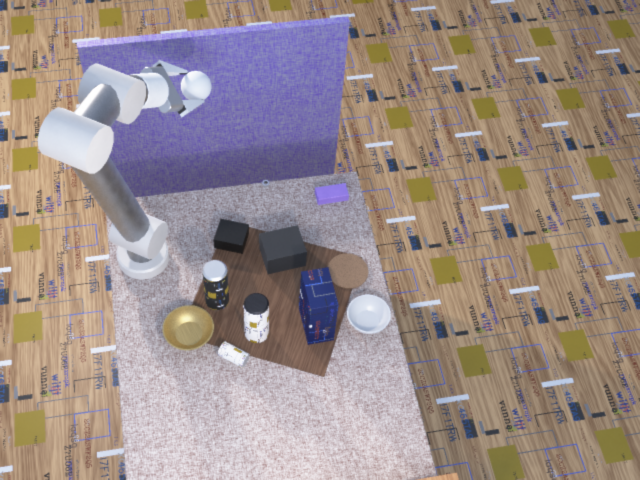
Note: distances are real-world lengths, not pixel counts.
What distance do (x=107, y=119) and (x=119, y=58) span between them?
0.553 meters

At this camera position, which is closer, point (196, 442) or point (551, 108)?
point (196, 442)

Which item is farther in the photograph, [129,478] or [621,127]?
[621,127]

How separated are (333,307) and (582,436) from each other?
1.341 meters

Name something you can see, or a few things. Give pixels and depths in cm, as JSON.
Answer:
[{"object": "coaster", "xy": [348, 271], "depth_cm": 215.2}, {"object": "block", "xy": [231, 236], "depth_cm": 215.1}]

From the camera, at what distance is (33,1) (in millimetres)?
3863

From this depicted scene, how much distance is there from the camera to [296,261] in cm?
213.0

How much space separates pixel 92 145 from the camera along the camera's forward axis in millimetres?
1594

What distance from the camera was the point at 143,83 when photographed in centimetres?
178.6

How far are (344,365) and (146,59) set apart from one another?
2.830ft

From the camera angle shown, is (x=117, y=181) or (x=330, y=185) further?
(x=330, y=185)

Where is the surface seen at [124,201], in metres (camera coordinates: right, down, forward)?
(-0.388, -0.076, 1.845)

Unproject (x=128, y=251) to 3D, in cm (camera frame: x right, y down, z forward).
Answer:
(-42.9, 2.6, 208.4)

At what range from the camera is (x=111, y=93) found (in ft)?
5.673

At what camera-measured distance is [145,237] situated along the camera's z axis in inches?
79.28

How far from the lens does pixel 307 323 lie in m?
1.994

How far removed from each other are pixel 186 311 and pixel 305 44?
718mm

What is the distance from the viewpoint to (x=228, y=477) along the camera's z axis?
1.872 m
